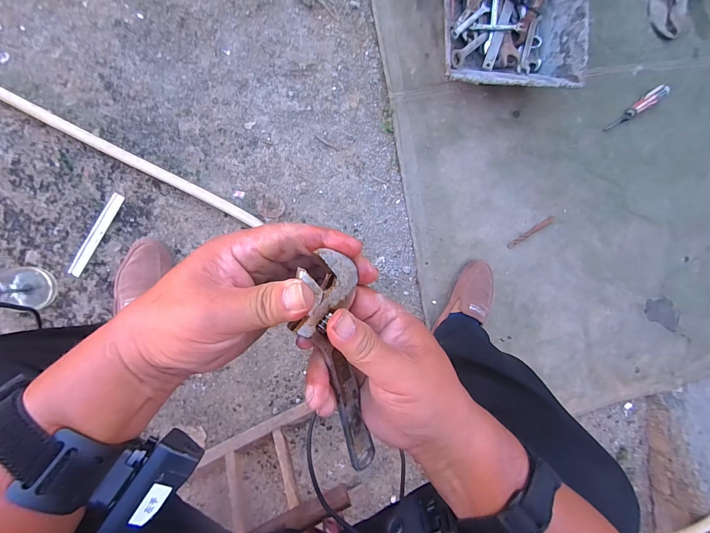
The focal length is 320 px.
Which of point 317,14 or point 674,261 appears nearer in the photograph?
point 317,14

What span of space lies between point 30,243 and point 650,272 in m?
1.38

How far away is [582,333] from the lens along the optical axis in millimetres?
795

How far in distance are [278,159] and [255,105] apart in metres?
0.12

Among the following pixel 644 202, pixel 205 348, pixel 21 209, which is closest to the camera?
pixel 205 348

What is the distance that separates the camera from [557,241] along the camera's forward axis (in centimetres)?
77.7

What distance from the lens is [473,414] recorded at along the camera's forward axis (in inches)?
8.44

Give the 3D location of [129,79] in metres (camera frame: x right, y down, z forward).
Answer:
(-0.430, -0.355, 0.617)

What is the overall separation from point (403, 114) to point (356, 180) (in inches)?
6.82

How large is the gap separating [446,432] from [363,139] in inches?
24.91

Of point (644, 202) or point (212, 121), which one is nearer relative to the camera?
point (212, 121)

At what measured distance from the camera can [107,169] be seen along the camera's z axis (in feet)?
2.06

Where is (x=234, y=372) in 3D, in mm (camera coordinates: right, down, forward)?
(-258, 227, 695)

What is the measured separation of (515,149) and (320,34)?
0.49 metres

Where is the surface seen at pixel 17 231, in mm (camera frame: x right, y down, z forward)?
(-637, -66, 611)

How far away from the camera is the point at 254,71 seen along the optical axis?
656 mm

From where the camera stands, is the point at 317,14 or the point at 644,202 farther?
the point at 644,202

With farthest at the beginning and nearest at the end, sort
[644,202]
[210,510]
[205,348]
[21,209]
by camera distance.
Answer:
[644,202] > [210,510] > [21,209] > [205,348]

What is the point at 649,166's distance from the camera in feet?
2.59

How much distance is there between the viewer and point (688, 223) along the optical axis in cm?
81.9

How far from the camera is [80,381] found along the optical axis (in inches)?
7.33

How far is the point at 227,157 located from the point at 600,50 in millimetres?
884

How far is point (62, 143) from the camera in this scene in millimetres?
607
